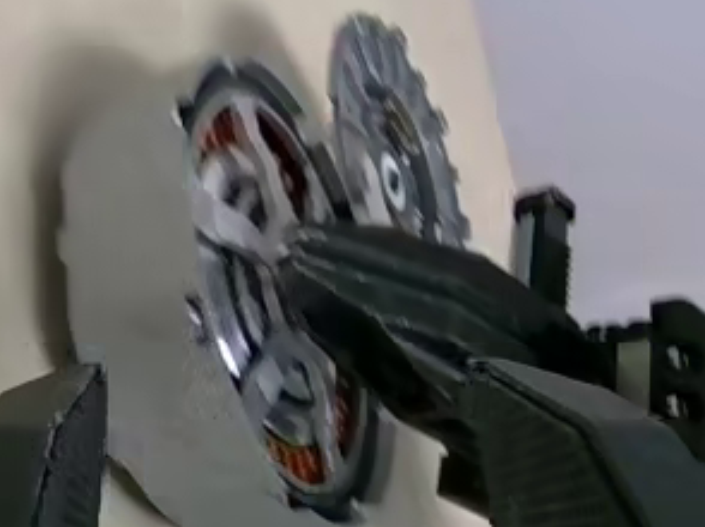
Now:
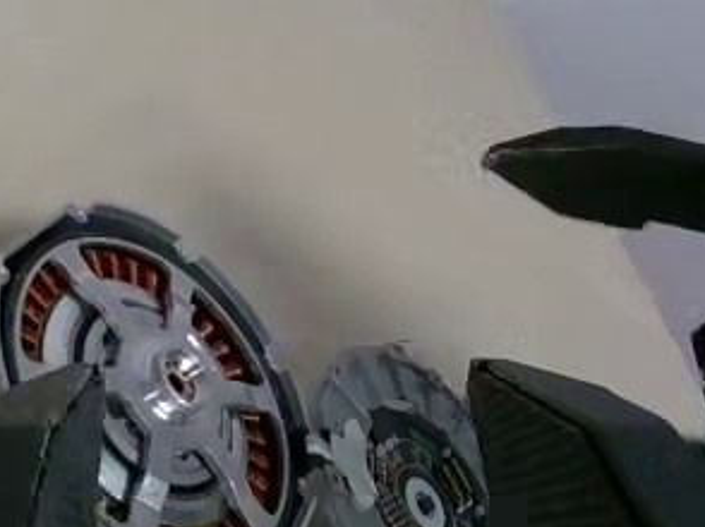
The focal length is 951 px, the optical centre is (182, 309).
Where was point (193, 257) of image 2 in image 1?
moved
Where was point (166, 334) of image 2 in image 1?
moved
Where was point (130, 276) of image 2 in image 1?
moved
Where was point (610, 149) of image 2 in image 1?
moved
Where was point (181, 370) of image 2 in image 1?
moved
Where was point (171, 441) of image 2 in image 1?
moved
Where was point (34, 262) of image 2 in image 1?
moved
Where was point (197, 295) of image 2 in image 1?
moved
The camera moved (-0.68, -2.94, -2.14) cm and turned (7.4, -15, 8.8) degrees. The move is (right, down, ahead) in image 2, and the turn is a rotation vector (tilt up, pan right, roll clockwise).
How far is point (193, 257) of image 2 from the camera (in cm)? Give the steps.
Match in image 1: it moved, so can't triangulate
Depth by eye ≈ 20.3 cm
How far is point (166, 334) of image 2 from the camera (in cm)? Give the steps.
Match in image 1: it moved, so can't triangulate
Depth by eye ≈ 18.9 cm
